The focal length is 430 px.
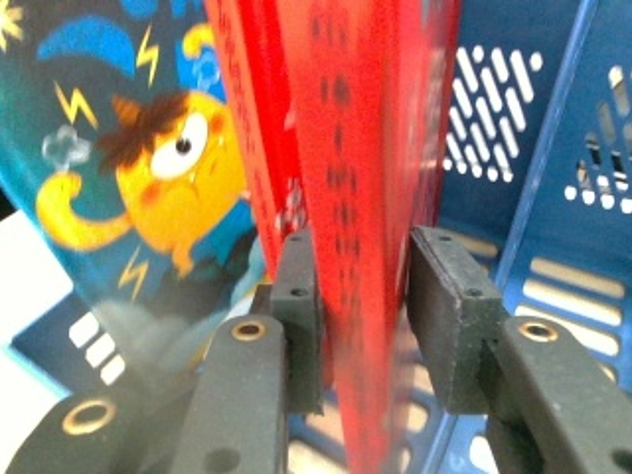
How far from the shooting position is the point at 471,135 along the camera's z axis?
0.285 metres

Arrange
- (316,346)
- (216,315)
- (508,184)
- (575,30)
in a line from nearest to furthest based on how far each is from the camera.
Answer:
(316,346) → (575,30) → (216,315) → (508,184)

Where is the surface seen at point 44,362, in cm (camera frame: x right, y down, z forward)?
(-12.2, 5.7, 19.6)

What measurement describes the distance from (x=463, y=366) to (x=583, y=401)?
2.5 centimetres

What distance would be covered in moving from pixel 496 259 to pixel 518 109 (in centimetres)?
10.4

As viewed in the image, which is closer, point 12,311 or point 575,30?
point 575,30

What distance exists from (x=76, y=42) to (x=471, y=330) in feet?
0.564

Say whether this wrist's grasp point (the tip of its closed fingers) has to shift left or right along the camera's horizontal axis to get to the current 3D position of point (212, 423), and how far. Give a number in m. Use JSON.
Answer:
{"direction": "left", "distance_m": 0.025}

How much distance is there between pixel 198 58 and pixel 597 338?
27.1cm

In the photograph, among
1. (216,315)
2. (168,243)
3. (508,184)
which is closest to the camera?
(168,243)

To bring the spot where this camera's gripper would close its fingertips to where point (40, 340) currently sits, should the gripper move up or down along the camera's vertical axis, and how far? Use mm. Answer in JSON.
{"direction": "down", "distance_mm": 39}

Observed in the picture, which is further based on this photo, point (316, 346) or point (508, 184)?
point (508, 184)

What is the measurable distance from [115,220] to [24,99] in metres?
0.059

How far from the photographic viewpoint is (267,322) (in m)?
0.071

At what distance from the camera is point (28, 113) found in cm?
15.8

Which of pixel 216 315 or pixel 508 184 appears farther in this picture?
pixel 508 184

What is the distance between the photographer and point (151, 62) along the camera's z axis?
0.606 feet

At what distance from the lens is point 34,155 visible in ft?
0.537

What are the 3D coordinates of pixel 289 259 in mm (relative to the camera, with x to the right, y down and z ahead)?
(-6, 5, 91)

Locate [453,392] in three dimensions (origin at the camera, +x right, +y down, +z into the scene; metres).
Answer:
(0.026, 0.029, 0.079)

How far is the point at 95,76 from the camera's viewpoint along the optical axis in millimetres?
171

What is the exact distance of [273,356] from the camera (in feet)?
0.208

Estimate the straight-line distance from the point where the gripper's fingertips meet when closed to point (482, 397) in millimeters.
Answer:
45

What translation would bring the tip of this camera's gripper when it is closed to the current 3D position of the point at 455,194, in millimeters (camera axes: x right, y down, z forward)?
(92, -38, 207)

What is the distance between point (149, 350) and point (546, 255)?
0.869 ft

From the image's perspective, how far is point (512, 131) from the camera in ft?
0.881

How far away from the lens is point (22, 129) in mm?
158
